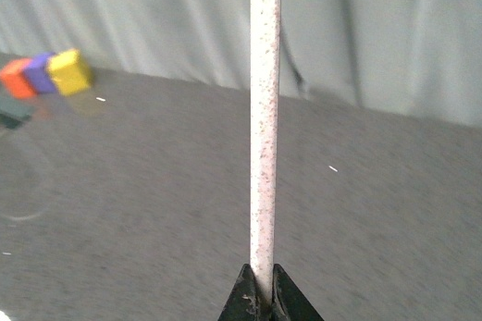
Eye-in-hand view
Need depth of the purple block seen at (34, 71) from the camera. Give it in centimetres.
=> 77.3
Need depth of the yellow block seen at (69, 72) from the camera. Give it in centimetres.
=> 74.5
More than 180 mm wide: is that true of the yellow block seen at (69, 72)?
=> No
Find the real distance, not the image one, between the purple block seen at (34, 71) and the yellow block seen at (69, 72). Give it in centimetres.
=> 9.2
